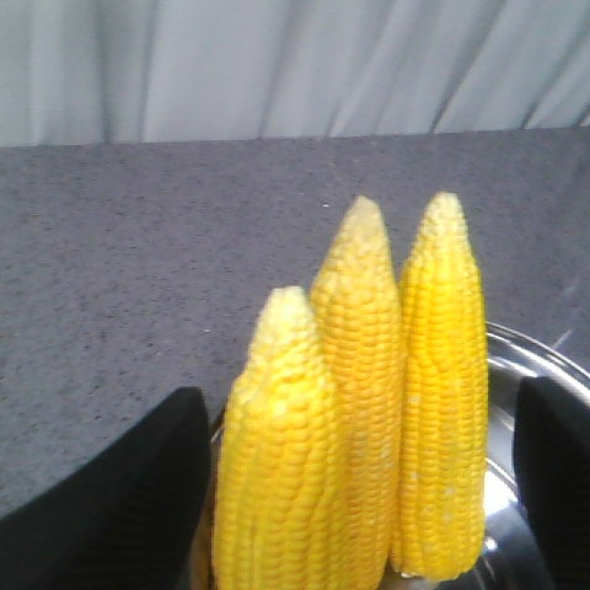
how far left-right is the corn located at (280,531) relative to the hand
In millimetres, please. No need to be exact. Say it as you would aloud.
Left twenty-six millimetres.
How far must I push the gripper forward so the fingertips line up with the corn located at (280,531), in millimetres? No need to be exact. Say it as you would aloud.
Fifty-seven millimetres.
